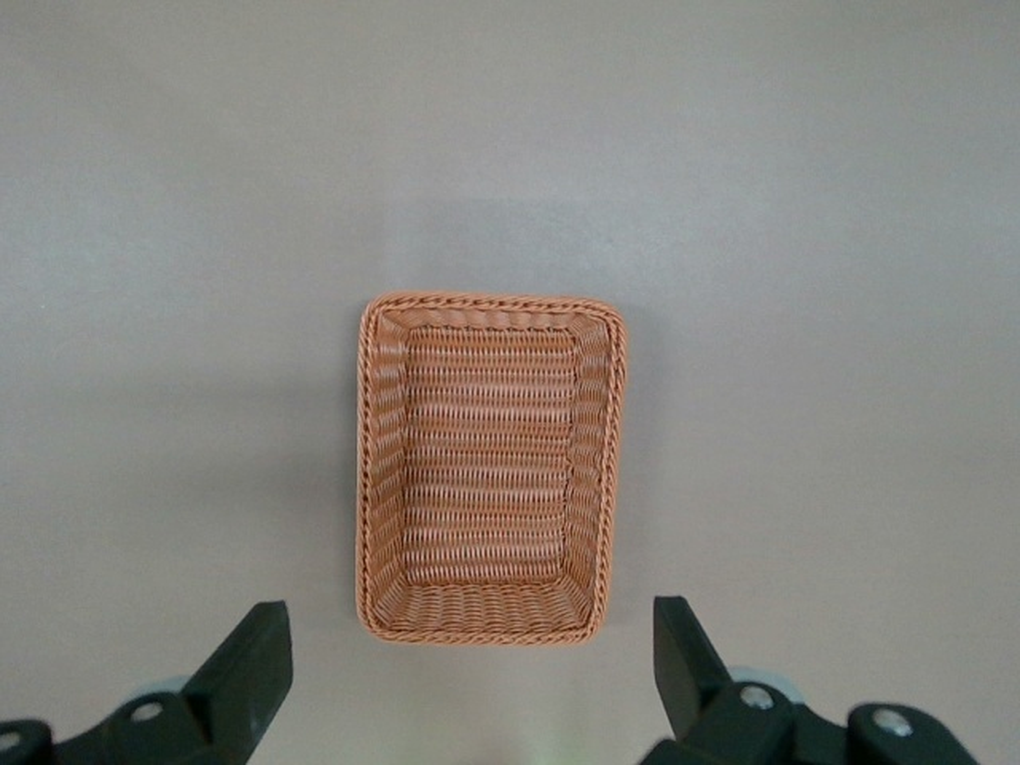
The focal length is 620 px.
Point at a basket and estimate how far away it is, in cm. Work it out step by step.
Pixel: (490, 466)
Edges: (485, 642), (494, 297)
Size in the image = √((494 − 485)² + (642 − 297)²) = 345 px
True size ≈ 34.0 cm
Distance from the camera = focal length × true size / size in the image = 620 × 34.0 / 345 = 61.1 cm
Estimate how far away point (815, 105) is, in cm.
59.7
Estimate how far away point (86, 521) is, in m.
0.63
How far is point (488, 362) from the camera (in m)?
0.62
